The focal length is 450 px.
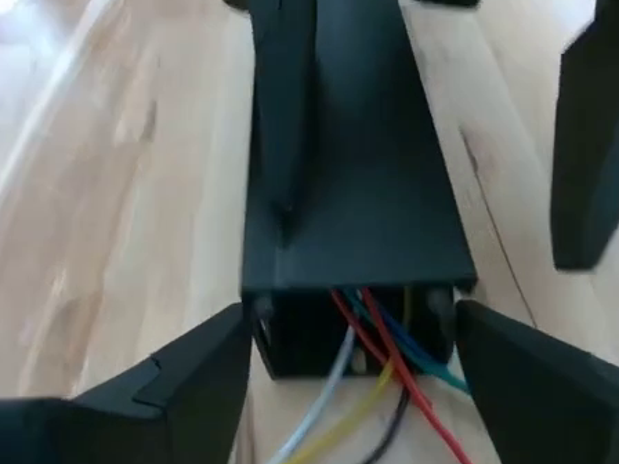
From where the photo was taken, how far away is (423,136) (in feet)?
0.400

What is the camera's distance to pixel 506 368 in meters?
0.082

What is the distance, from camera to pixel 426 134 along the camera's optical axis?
0.399 ft

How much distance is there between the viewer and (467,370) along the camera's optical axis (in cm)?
9.6

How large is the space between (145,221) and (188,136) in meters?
0.044

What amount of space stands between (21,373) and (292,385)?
76mm

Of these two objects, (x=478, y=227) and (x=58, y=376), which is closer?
(x=58, y=376)

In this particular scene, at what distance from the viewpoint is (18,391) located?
0.398 ft

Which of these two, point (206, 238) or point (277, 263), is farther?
point (206, 238)

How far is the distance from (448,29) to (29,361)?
220mm

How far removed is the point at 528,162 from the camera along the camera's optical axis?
0.534ft

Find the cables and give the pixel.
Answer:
(391, 350)

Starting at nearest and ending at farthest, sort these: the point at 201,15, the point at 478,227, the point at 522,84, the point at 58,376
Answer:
1. the point at 58,376
2. the point at 478,227
3. the point at 522,84
4. the point at 201,15

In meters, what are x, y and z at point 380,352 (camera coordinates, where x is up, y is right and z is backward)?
(-0.032, 0.019, -0.118)

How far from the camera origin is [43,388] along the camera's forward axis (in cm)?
12.2

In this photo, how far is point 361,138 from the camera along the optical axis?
123 mm

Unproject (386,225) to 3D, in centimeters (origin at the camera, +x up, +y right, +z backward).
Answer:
(0.1, 1.8, -10.5)

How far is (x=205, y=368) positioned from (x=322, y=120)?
0.081m
